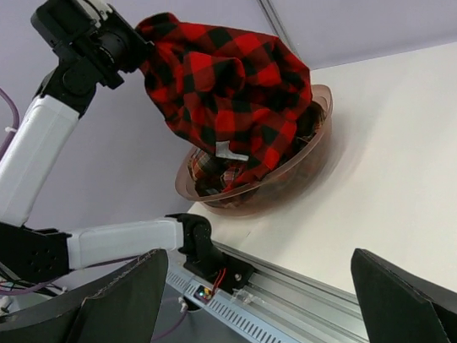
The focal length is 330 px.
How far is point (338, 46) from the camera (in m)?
1.046
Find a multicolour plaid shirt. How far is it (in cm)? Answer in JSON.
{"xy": [223, 84], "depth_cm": 60.6}
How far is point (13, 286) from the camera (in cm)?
40.8
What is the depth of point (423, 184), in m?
0.579
